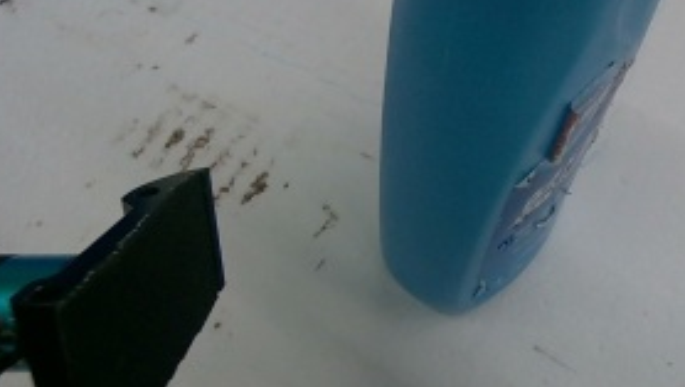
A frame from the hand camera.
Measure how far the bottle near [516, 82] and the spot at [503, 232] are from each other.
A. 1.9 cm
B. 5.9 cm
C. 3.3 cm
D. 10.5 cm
B
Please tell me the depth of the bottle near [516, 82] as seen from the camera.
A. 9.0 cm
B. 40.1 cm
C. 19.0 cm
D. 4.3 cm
A
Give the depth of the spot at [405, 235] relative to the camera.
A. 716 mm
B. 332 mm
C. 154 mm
C
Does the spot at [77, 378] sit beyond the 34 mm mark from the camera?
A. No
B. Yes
B
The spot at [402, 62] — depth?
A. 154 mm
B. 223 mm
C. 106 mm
C
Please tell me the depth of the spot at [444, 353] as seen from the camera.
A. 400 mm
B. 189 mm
B
